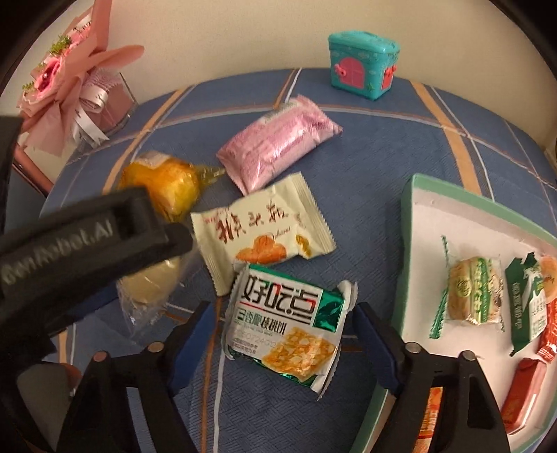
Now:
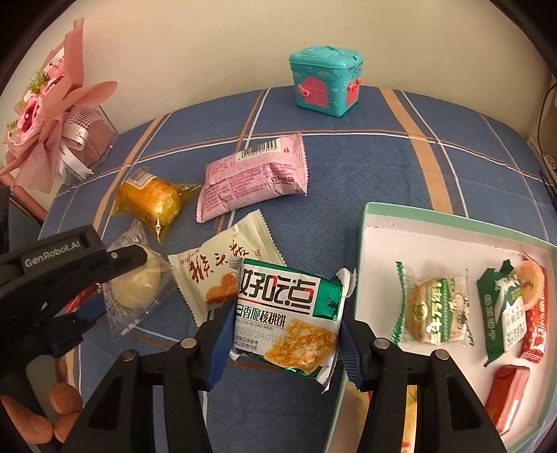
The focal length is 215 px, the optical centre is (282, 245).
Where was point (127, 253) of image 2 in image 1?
moved
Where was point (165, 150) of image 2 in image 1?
[190, 116]
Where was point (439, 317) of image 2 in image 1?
[479, 296]
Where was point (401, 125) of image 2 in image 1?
[433, 115]
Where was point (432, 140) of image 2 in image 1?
[462, 133]
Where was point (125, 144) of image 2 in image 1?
[144, 112]
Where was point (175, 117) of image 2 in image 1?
[201, 88]
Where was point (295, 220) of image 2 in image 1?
[335, 187]
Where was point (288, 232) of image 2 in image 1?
[328, 198]
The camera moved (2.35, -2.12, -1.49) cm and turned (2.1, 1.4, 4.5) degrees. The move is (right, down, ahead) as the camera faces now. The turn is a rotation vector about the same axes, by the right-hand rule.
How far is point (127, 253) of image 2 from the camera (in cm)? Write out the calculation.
In image 1: it moved, so can't triangulate
Estimated depth ≈ 12.5 cm
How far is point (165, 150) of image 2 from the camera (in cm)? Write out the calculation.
In image 1: (190, 116)
Lens distortion: too large to triangulate
Estimated depth ≈ 25.7 cm
